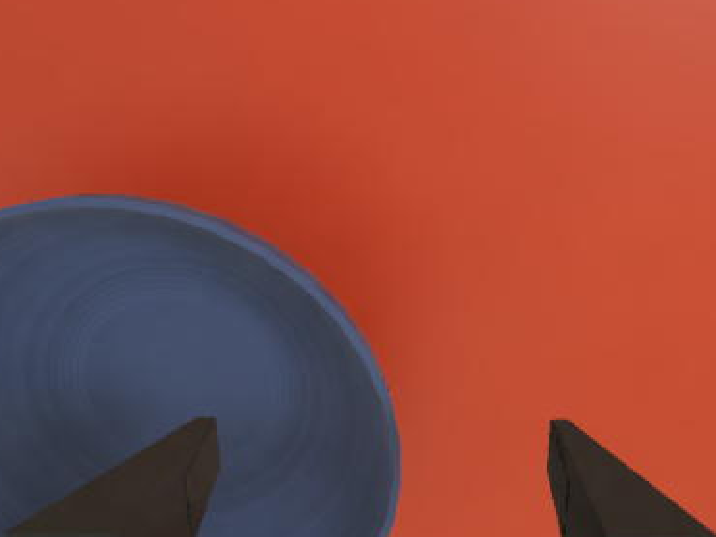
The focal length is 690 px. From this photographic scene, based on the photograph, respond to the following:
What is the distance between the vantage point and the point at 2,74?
0.841 ft

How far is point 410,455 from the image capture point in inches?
11.76

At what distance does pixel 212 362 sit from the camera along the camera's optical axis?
287 mm

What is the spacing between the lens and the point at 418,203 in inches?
10.09

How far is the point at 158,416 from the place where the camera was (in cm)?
30.0

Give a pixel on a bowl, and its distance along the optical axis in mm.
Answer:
(104, 372), 294 mm

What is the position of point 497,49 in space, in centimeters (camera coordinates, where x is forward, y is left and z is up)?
(23.2, -4.9, 7.7)

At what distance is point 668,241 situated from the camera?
9.86 inches

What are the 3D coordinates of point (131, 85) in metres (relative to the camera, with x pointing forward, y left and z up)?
(0.252, 0.080, 0.066)

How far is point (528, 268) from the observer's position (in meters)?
0.261

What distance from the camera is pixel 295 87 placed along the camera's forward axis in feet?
0.805
